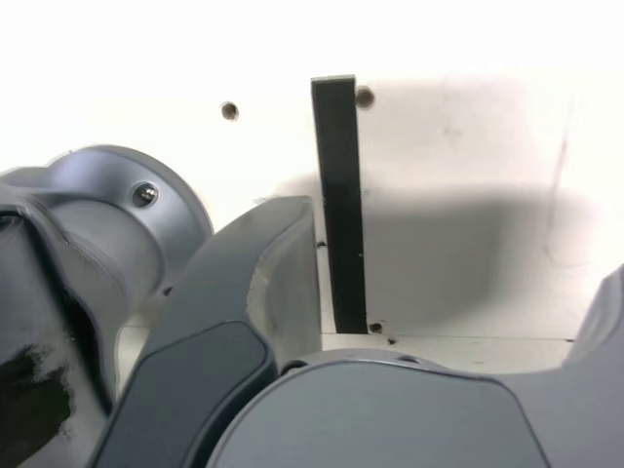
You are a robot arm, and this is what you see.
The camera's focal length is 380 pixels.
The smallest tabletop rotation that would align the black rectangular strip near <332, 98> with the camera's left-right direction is 84°.
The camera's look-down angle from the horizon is 60°.
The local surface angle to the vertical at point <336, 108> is 90°.
